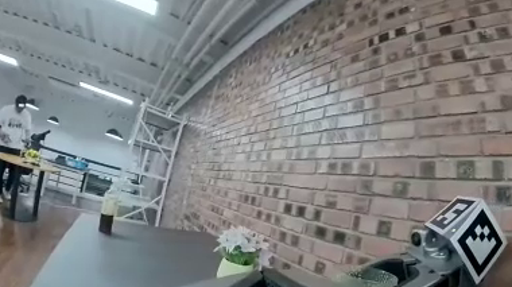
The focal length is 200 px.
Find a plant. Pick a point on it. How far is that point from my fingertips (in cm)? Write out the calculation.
Where the fingertips would meet: at (280, 258), depth ≈ 11.0 cm
Plant: at (244, 247), depth ≈ 65.2 cm
Forward = object depth - fingertip depth = 65.2 - 11.0 = 54.2 cm
Right of the fingertips ≈ -8.1 cm
Down from the fingertips ≈ 22.4 cm
Distance = √(forward² + right² + down²) = √(54.2² + (-8.1)² + 22.4²) = 59.2 cm
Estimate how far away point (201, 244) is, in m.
1.025
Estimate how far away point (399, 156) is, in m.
0.558
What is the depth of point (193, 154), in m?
2.147
